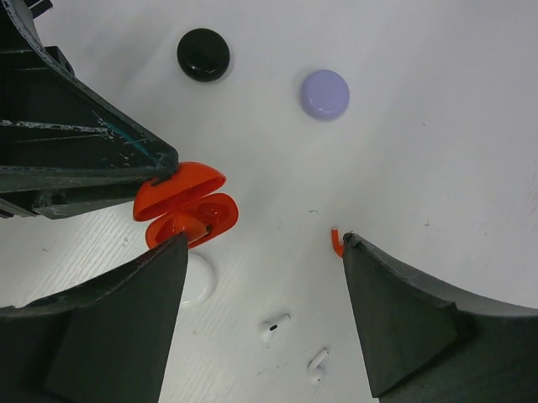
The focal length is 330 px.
<question>does the lilac disc @ (324, 90) fall within 0.5 meters of gripper tips
Answer in JSON.</question>
<answer>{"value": true}</answer>
